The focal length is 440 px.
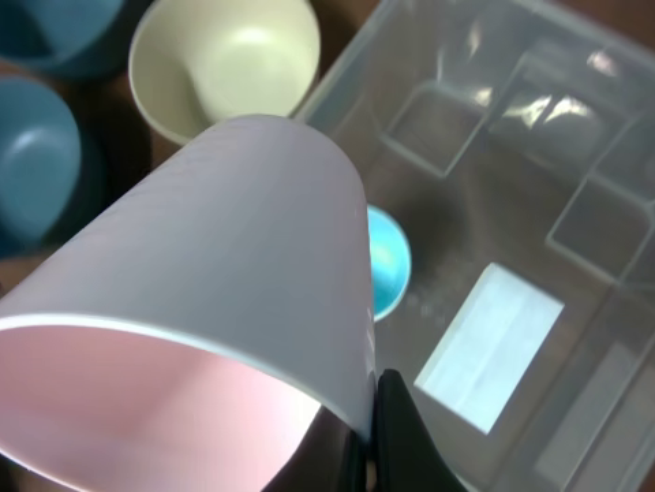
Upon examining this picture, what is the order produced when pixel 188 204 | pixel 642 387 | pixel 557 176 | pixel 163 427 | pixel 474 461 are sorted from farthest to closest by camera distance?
1. pixel 557 176
2. pixel 474 461
3. pixel 642 387
4. pixel 163 427
5. pixel 188 204

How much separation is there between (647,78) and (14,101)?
518 mm

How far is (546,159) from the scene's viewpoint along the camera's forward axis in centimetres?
37.8

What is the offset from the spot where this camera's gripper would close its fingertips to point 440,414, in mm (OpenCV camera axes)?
(86, 105, 264)

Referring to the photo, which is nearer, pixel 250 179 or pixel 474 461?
pixel 250 179

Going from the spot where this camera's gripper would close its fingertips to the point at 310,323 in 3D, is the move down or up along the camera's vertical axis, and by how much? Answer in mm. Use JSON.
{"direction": "up", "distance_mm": 21}

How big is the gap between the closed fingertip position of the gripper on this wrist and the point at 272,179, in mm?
55

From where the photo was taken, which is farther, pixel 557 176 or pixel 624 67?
pixel 557 176

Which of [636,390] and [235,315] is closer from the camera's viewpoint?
[235,315]

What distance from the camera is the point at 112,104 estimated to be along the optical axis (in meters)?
0.466

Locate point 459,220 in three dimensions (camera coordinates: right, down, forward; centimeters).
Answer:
(11.7, -2.2, 38.3)

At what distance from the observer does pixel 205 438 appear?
0.417 feet

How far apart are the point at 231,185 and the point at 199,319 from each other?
1.54 inches

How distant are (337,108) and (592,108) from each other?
0.593 ft

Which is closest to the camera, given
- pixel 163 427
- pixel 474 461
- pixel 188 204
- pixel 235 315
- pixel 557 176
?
pixel 235 315

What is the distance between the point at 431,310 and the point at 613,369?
154 mm

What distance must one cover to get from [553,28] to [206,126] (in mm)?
312

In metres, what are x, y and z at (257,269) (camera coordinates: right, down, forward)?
(-0.013, 0.004, 0.083)

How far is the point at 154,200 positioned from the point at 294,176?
3.2 cm

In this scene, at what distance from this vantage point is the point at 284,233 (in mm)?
93

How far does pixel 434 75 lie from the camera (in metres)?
0.401

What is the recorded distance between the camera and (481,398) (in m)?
0.354

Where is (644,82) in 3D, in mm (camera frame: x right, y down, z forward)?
(194, -100, 253)

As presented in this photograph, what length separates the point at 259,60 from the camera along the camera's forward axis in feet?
1.457

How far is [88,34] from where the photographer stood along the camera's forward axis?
1.591 feet

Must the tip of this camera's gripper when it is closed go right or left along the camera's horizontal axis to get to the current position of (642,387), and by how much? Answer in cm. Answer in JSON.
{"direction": "right", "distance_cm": 18.1}

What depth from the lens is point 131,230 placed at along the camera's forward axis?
0.087m
